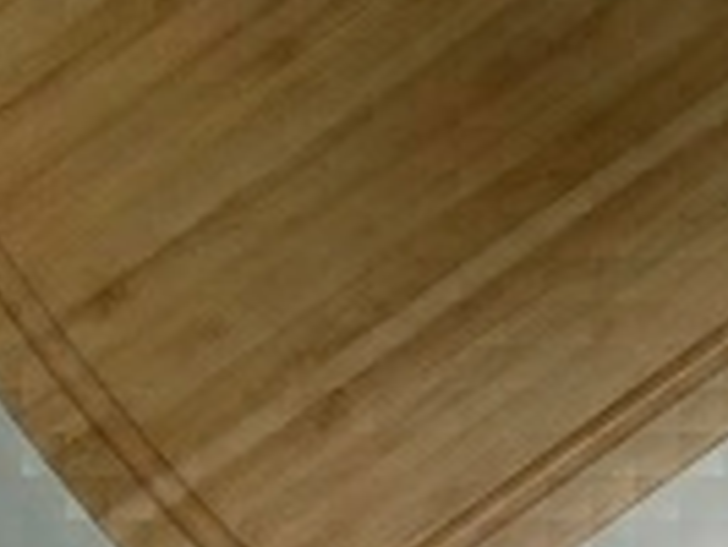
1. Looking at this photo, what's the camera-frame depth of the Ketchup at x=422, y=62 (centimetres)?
I'd need a view that shows the Ketchup, and this one doesn't.
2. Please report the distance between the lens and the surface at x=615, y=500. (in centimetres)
42.9 cm.
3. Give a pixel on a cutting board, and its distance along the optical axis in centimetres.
x=462, y=161, 44.2 cm
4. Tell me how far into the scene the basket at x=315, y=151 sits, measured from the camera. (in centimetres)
I can't see the basket here.
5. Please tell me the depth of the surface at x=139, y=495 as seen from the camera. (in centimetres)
44.8 cm.
